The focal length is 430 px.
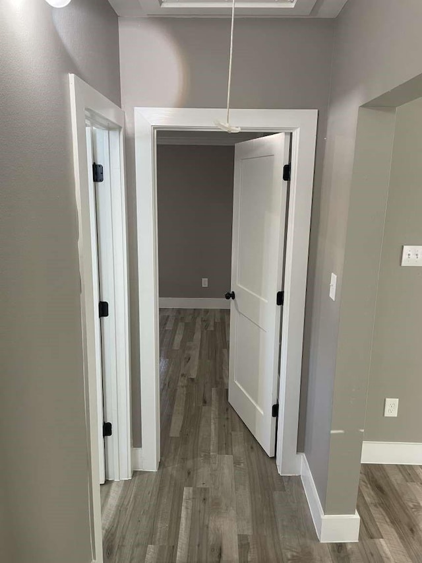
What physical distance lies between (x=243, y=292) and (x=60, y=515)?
199cm

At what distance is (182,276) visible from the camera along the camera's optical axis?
234 inches

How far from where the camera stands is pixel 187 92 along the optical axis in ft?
7.34

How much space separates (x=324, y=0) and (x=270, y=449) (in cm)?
253

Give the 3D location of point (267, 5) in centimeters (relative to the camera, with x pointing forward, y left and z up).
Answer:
(201, -26, 129)

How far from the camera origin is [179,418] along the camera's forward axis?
330 centimetres

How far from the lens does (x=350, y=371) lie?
2051mm

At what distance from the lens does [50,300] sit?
52.2 inches

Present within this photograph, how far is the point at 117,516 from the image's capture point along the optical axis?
2322 mm

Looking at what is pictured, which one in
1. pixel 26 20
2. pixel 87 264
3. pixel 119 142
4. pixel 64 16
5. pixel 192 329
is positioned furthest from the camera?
pixel 192 329

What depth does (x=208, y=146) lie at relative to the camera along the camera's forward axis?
5.58 m

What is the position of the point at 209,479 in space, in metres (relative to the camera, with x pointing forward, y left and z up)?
(2.63, 0.01, -1.21)

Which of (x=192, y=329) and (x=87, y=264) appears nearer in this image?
(x=87, y=264)

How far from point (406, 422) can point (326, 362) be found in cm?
98

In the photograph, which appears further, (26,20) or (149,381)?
(149,381)

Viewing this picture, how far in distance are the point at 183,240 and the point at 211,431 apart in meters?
3.18

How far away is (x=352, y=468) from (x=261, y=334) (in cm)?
100

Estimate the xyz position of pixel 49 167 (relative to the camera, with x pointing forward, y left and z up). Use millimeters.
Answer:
(1312, 492, 346)

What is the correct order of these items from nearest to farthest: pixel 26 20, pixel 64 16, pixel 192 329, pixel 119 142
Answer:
pixel 26 20, pixel 64 16, pixel 119 142, pixel 192 329

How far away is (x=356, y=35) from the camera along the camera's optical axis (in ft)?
5.98

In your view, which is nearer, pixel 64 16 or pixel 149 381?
pixel 64 16

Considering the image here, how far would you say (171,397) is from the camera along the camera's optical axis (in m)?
3.62

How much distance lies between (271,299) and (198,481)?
1191 millimetres
